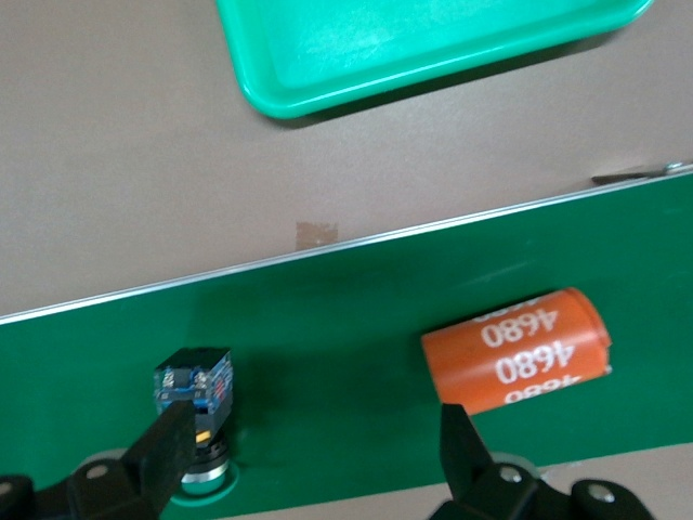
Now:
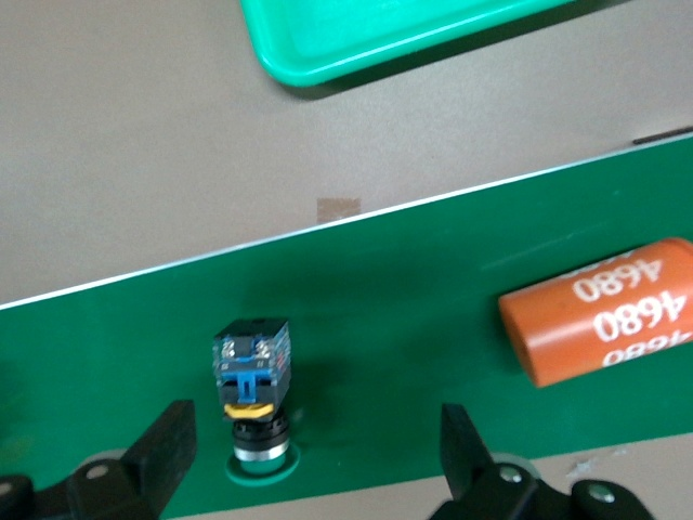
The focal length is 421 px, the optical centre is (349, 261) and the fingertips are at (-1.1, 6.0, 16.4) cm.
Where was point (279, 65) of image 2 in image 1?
[261, 97]
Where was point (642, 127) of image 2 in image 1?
[601, 165]
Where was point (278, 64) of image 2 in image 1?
[260, 96]
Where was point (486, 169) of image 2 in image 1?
[457, 199]
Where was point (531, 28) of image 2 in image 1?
[500, 70]
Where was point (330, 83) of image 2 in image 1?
[311, 115]
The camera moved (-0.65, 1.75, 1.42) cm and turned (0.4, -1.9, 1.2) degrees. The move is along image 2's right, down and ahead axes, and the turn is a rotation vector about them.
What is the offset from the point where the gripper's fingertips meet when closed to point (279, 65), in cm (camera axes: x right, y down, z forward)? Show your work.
Same point in image 1: (261, 97)
Lens distortion: small
Corrected for the turn = (261, 97) rotated by (-0.4, 1.9, -1.2) degrees = (272, 103)
Shift in y = 103 - 65 = 38 px
Pixels from centre = 103 - 261 = -158 px
Depth = (focal length * move down - pixels from centre * move ahead) / shift = (421 * 1.75 - (-158) * 1.42) / 38 = (736.75 - (-224.36)) / 38 = 961.11 / 38 = 25.3 cm
Right of the camera = (x - centre x) * depth / focal length = (279 - 349) * 25.3 / 421 = -4.2 cm
Down from the camera = (y - centre y) * depth / focal length = (65 - 261) * 25.3 / 421 = -11.8 cm
Offset = (right, down, depth) - fingertips = (-4.2, -11.8, 25.3) - (-1.1, 6.0, 16.4) = (-3.1, -17.8, 8.9) cm
Would closing now pinch that exact spot? no
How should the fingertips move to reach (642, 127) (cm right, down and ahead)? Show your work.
Same point in image 1: (601, 165)
Lens distortion: small
Corrected for the turn = (601, 165) rotated by (-0.4, 1.9, -1.2) degrees = (618, 161)
Shift in y = 161 - 127 = 34 px
Pixels from centre = 161 - 261 = -100 px
Depth = (focal length * move down - pixels from centre * move ahead) / shift = (421 * 1.75 - (-100) * 1.42) / 34 = (736.75 - (-142)) / 34 = 878.75 / 34 = 25.8 cm
Right of the camera ~ 18.2 cm
Down from the camera ~ -8.4 cm
Offset = (right, down, depth) - fingertips = (18.2, -8.4, 25.8) - (-1.1, 6.0, 16.4) = (19.3, -14.4, 9.4) cm
Would closing now pinch that exact spot? no
